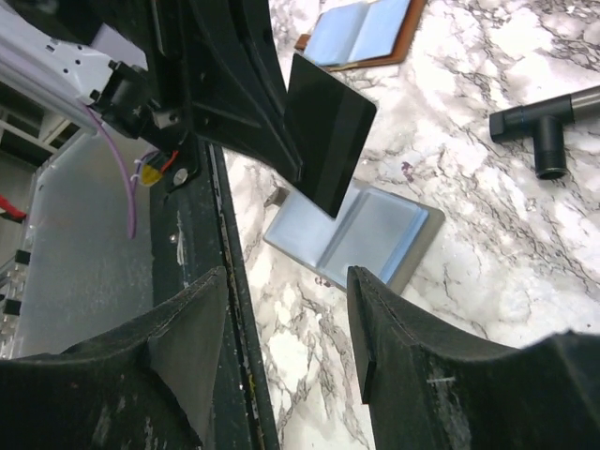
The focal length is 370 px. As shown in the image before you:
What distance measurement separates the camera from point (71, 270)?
654mm

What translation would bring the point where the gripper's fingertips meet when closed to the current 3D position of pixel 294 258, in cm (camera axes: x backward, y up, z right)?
(-21.5, -1.1, -0.2)

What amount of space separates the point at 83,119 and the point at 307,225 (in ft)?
2.255

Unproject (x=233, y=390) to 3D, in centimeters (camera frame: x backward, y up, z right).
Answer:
(-37.1, -16.5, -7.0)

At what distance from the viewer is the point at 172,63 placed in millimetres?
218

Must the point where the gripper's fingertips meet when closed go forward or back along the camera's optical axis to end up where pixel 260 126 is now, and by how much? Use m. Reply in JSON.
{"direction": "forward", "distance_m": 0.066}

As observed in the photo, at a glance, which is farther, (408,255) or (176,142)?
(176,142)

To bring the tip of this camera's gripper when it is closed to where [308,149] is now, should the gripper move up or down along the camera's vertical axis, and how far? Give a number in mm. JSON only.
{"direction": "up", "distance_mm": 64}

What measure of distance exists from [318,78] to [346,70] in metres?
0.301

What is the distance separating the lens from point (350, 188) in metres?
0.375

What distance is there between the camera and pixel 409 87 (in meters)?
0.390

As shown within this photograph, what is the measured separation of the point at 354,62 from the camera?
44.1cm

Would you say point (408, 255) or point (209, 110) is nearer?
point (209, 110)

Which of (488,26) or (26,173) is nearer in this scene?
(488,26)

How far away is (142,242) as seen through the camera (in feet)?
1.824

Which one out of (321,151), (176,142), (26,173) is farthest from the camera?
(26,173)

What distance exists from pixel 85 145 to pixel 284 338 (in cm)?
74.2

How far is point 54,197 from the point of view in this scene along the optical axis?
2.723ft

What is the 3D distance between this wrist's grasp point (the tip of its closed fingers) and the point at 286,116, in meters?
0.103

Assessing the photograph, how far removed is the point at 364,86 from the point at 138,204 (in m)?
0.409

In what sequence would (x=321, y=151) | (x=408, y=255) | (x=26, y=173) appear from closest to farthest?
1. (x=321, y=151)
2. (x=408, y=255)
3. (x=26, y=173)

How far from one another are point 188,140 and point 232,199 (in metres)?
0.162

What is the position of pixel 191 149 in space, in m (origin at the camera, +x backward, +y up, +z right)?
(-0.564, 0.120, -0.171)

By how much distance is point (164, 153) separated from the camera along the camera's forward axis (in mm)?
586

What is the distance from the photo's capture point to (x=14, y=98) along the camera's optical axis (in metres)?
2.404

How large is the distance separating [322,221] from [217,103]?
0.582ft

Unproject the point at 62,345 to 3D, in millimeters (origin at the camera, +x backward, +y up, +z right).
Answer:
(-576, -187, -382)
